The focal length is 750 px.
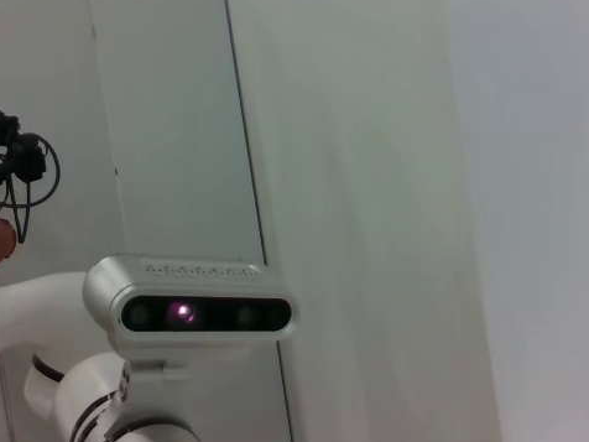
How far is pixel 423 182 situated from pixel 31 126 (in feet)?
3.159

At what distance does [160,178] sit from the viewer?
1740 mm

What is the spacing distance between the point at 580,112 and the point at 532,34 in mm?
94

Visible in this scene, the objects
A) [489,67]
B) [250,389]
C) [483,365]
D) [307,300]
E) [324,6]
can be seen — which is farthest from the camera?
[250,389]

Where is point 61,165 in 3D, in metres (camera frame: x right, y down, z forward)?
(-0.520, -0.125, 1.678)

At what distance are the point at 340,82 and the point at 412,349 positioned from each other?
1.543 ft

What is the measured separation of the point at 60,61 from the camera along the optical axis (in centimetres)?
166.9

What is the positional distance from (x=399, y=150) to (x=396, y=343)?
33.0 cm

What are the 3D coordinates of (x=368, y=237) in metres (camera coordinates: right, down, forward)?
(0.128, 0.028, 1.297)

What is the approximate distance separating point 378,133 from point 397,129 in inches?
2.58

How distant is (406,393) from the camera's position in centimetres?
124.7

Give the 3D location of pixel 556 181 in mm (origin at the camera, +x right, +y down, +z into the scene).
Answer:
(238, -36, 683)

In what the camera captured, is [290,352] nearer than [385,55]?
No

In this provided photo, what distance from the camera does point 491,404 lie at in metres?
1.020

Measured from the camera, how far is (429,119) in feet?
3.462

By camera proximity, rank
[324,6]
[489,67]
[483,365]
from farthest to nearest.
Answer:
[324,6] > [483,365] > [489,67]

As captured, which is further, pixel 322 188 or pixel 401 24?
pixel 322 188

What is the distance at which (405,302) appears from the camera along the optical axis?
120.8 cm

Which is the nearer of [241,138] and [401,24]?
[401,24]

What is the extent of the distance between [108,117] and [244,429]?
0.804 meters

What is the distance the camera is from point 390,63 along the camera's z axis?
1133mm

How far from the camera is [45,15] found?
1.655m

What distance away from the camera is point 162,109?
1.736 m
